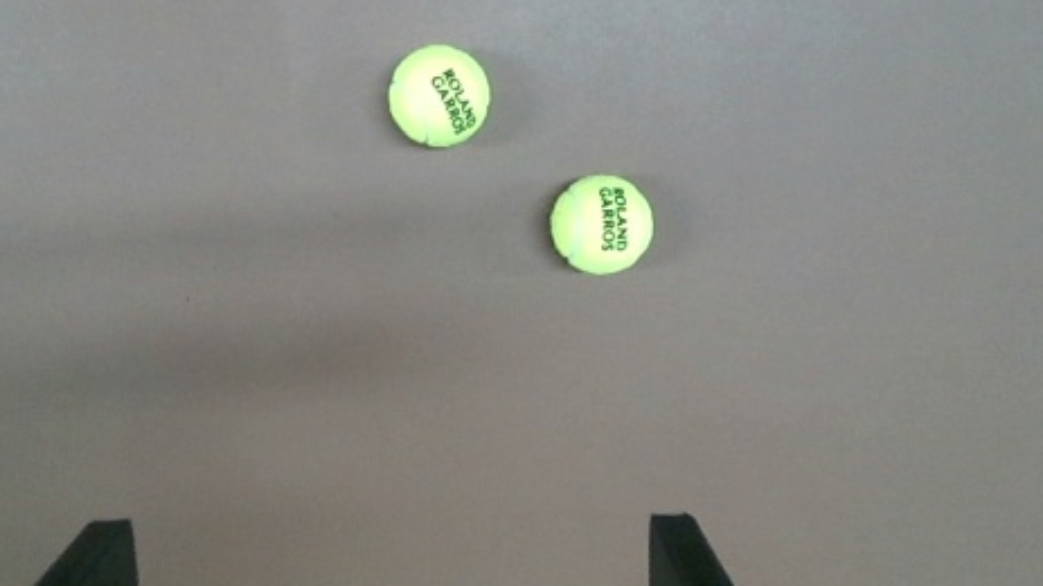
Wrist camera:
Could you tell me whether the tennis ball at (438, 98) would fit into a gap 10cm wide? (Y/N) Y
